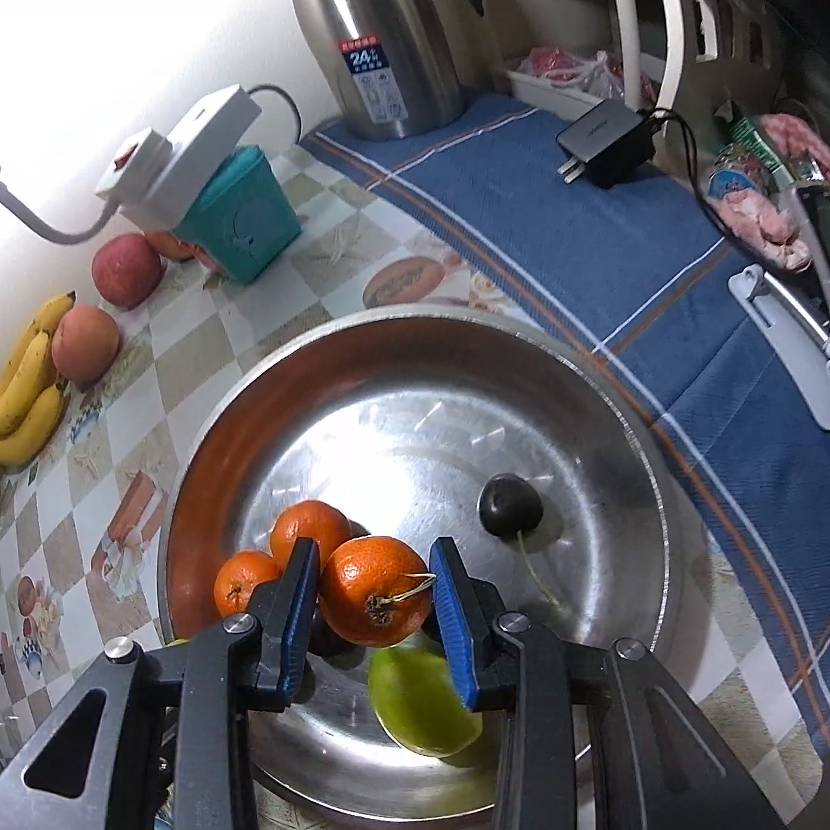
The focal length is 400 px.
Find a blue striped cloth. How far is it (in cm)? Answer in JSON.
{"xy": [535, 215], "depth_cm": 21.3}
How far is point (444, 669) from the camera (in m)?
0.13
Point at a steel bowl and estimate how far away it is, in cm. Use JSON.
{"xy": [619, 415], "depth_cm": 13.0}
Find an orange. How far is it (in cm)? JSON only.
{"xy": [372, 588], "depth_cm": 11.1}
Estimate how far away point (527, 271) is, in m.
0.20
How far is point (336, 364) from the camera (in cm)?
19.6
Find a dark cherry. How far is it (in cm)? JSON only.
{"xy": [509, 503], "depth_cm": 14.5}
